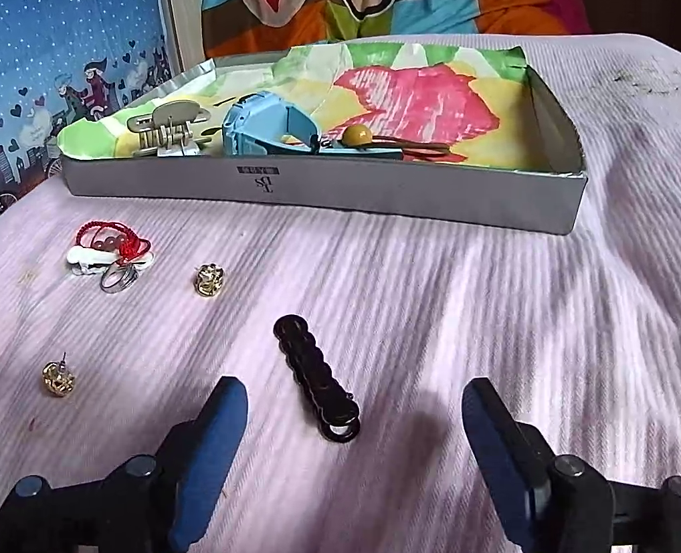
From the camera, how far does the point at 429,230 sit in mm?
194

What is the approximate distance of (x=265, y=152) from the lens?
0.738 ft

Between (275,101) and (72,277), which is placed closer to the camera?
(72,277)

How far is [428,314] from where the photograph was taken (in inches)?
6.10

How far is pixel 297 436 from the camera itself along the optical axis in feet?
0.40

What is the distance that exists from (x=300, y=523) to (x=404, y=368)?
0.206ft

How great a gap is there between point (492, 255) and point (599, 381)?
2.99 inches

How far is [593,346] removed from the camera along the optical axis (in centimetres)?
12.7

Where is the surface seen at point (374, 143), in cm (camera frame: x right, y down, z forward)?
(2.0, -7.7, 22.9)

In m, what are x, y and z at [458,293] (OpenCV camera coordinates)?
(0.047, 0.007, 0.160)

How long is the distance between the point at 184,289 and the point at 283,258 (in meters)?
0.05

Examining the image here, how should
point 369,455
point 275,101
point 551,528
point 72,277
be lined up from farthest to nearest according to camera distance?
1. point 275,101
2. point 72,277
3. point 369,455
4. point 551,528

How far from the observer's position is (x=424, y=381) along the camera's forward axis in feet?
0.44

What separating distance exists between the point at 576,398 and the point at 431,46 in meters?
0.35

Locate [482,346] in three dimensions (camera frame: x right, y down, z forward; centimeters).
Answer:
(5.1, 2.5, 13.9)

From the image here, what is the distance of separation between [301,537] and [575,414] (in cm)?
9.2

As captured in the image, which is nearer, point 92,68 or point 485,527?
point 485,527

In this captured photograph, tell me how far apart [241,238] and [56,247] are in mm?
125

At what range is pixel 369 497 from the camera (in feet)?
0.35

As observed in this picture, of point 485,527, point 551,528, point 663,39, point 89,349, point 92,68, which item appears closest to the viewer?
point 551,528

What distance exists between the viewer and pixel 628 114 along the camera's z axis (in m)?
0.26

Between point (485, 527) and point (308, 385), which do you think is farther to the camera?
point (308, 385)

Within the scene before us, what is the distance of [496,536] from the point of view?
3.56 inches
